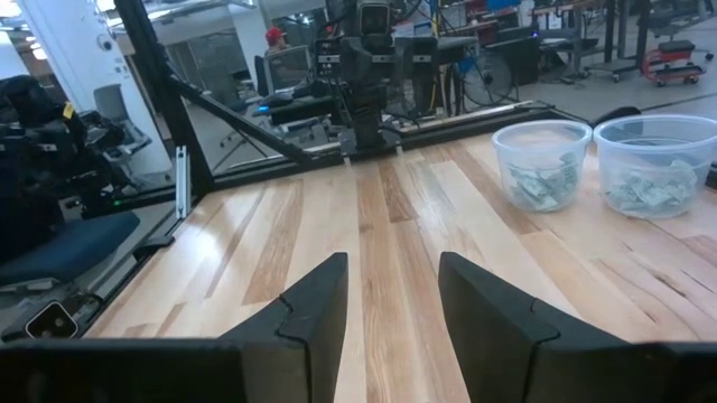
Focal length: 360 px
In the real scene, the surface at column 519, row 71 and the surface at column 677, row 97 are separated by 126 centimeters, point to point.
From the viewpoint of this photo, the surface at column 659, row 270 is 31 centimeters away.
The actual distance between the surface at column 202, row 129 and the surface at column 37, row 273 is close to 107 centimeters.
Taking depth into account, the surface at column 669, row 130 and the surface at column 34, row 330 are 68 centimeters apart.
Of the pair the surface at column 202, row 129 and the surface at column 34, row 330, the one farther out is the surface at column 202, row 129.
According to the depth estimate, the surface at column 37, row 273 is 134 centimeters from the camera.
